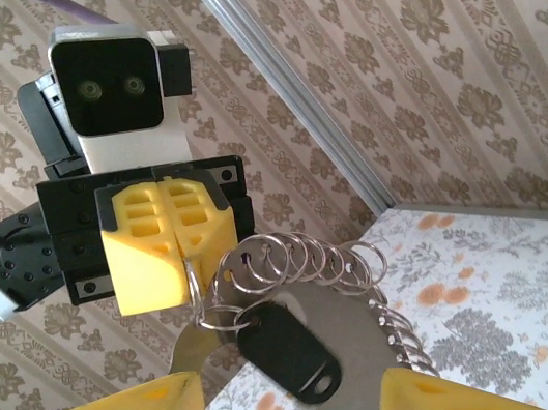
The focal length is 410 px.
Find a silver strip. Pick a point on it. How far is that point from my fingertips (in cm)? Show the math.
Where the fingertips would meet: pixel (291, 388), depth: about 9.3 cm
Silver strip: pixel (220, 1), depth: about 73.0 cm
Ahead = object depth - fingertip depth = 73.0 - 9.3 = 63.7 cm
Right of the fingertips: about -12.3 cm
Down from the fingertips: about -46.0 cm
Total distance = sqrt(ahead^2 + right^2 + down^2) = sqrt(63.7^2 + (-12.3)^2 + (-46.0)^2) = 79.5 cm
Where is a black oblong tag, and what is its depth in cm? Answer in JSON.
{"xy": [280, 346], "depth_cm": 15.8}
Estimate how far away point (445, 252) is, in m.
0.608
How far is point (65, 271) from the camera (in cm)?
19.5
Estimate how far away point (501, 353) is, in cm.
42.0
